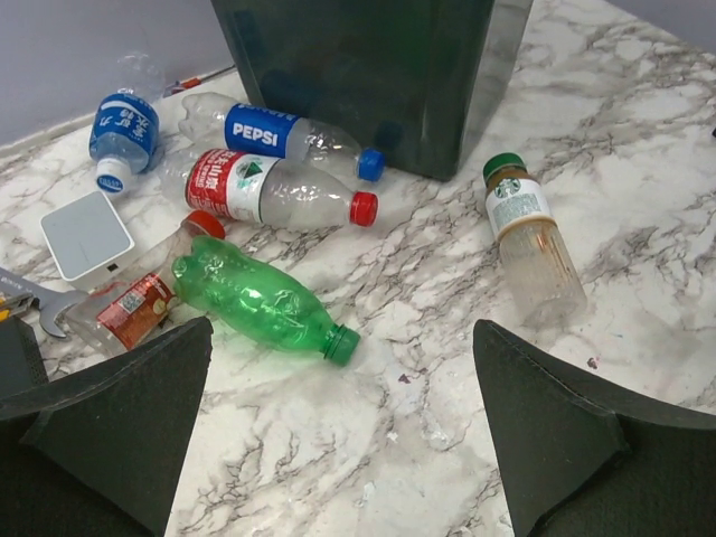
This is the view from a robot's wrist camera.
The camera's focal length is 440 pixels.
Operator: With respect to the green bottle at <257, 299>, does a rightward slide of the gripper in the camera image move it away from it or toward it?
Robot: away from it
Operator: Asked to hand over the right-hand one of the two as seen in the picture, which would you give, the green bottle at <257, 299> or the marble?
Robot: the marble
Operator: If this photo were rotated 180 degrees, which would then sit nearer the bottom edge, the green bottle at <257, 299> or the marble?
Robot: the green bottle
